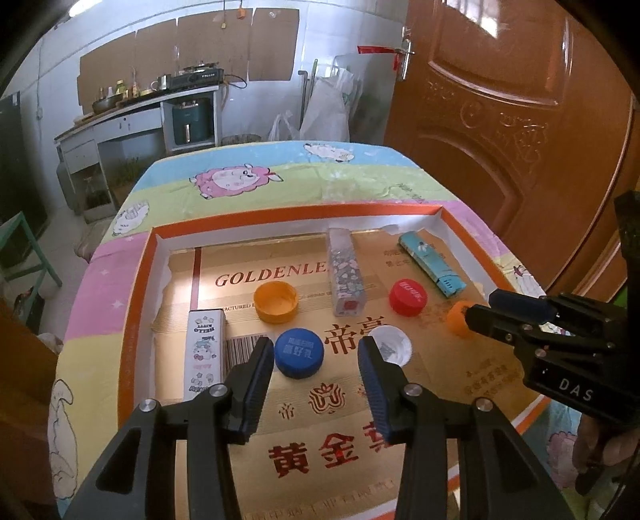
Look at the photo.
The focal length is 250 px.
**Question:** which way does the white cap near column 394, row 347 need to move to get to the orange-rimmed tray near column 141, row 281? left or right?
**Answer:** left

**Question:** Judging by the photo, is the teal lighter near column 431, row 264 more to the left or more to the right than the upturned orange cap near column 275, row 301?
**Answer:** right

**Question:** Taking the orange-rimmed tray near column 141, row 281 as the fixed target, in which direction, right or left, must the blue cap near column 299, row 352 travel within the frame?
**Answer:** left

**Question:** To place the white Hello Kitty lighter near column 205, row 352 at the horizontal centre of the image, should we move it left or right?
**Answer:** right

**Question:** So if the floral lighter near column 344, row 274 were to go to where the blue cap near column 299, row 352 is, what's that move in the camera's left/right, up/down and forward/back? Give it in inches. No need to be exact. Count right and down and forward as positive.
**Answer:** [-1, 2, -1]

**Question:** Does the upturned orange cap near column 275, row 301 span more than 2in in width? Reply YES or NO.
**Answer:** NO

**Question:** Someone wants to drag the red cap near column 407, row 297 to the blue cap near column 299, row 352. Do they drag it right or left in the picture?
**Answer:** left

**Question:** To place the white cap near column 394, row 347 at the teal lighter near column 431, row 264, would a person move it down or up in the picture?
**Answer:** up

